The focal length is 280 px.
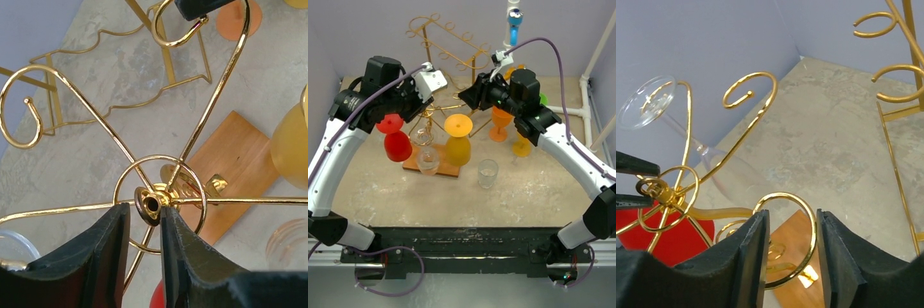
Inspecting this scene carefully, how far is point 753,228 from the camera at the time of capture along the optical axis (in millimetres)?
107

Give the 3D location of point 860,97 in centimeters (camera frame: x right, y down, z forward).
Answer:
(20.8, -13.1, 62.6)

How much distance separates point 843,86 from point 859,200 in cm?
31.1

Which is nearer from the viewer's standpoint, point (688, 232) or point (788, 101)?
point (688, 232)

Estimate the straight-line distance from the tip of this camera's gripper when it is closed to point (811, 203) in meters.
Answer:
0.394

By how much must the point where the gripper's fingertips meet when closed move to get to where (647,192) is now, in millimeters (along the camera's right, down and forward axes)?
(-99, -1, 58)

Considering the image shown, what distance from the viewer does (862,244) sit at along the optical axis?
0.087 meters

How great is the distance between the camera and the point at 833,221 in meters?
0.112

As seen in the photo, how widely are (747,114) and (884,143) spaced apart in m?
0.402

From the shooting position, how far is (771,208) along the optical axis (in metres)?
0.567

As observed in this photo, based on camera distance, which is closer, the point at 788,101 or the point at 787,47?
the point at 788,101

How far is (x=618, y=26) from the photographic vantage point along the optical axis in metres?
0.568

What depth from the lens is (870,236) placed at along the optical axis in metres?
0.442

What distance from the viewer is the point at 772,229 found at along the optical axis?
21.20 inches

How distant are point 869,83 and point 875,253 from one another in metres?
0.627

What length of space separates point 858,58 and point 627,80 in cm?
51.5

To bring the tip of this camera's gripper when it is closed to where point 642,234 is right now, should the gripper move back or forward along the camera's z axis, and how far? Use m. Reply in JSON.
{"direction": "forward", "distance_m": 0.163}

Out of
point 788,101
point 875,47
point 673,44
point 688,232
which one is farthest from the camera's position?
point 788,101

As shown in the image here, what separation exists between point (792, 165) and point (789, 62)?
0.372 meters

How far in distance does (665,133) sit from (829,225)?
0.661m

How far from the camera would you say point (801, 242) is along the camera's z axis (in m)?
0.472

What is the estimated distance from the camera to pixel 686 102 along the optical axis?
706mm

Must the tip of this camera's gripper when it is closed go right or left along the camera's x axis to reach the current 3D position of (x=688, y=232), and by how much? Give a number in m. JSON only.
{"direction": "left", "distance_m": 0.107}

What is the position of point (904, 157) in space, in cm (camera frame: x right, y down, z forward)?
(24.9, 0.6, 49.0)

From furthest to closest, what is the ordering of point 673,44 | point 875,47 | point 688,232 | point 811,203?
point 673,44 > point 875,47 > point 811,203 > point 688,232

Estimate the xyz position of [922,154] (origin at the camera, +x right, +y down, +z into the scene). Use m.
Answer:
(0.275, 0.000, 0.478)

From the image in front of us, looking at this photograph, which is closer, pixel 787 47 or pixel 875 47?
pixel 875 47
